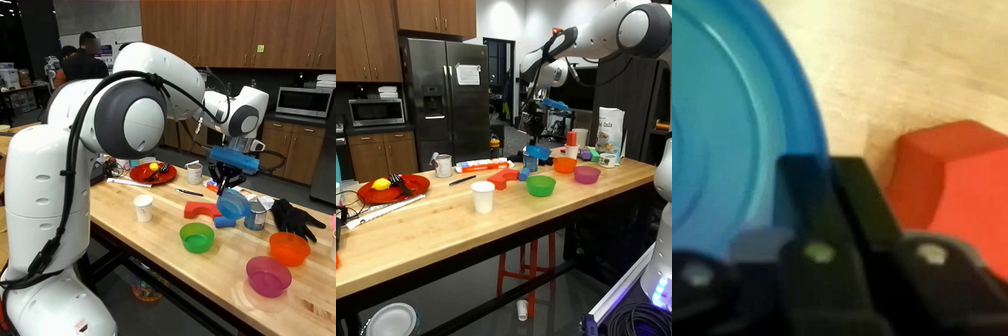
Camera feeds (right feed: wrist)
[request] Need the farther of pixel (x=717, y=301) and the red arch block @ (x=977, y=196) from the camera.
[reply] The red arch block @ (x=977, y=196) sits farther back.
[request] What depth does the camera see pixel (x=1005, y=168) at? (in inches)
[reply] About 13.9 inches from the camera.
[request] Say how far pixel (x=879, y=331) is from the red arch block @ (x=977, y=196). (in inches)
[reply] 10.0 inches or so.
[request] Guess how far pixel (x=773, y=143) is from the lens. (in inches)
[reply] That's 7.8 inches.
